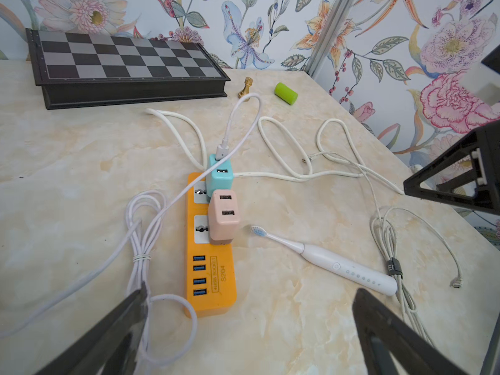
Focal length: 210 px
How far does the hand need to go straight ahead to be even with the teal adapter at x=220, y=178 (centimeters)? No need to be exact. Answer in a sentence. The fingertips would draw even with the teal adapter at x=220, y=178 after a forward move of 15 centimeters.
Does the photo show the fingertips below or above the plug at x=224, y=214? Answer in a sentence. The fingertips appear below the plug at x=224, y=214 in the photo.
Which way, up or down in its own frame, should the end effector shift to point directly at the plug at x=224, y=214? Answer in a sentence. In gripper coordinates, the vertical direction toward the plug at x=224, y=214 is down.
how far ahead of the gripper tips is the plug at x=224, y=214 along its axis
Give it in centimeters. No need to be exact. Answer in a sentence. Ignoring sideways offset, the plug at x=224, y=214 is ahead of the fingertips along the gripper's pointing direction by 12 centimeters.
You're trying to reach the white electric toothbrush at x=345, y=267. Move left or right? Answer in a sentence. From the hand's current position, the white electric toothbrush at x=345, y=267 is to the right.
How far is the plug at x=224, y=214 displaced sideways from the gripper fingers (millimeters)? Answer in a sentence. To be in line with the plug at x=224, y=214, the fingertips should slide 28 millimeters left.
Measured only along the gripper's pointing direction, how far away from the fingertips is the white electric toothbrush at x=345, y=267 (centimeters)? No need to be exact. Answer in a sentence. For the fingertips to be even with the white electric toothbrush at x=345, y=267, the arm must advance 14 centimeters.
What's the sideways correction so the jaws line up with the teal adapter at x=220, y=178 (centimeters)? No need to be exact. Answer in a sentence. Seen from the wrist camera, the teal adapter at x=220, y=178 is offset from the fingertips by 3 centimeters left.
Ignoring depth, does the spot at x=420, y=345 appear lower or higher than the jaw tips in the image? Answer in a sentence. In the image, the spot at x=420, y=345 appears lower than the jaw tips.
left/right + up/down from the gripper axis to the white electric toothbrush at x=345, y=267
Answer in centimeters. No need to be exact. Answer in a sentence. In the gripper's own frame, pointing the fingers straight at the white electric toothbrush at x=345, y=267 calls for a shift of 12 centimeters right and 13 centimeters down.
